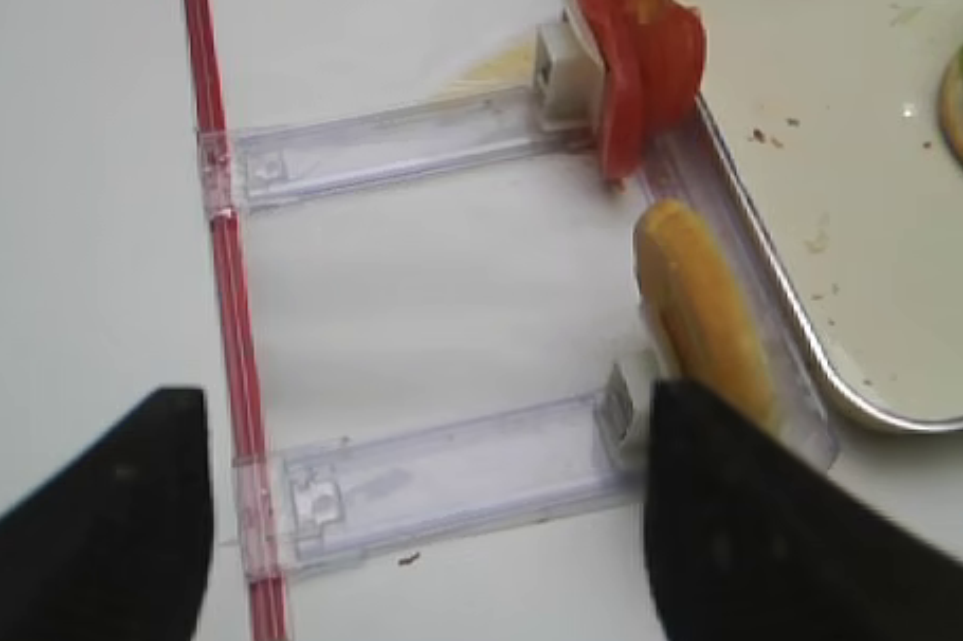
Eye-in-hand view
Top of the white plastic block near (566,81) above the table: 0.04 m.
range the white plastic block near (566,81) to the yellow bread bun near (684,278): 0.13 m.
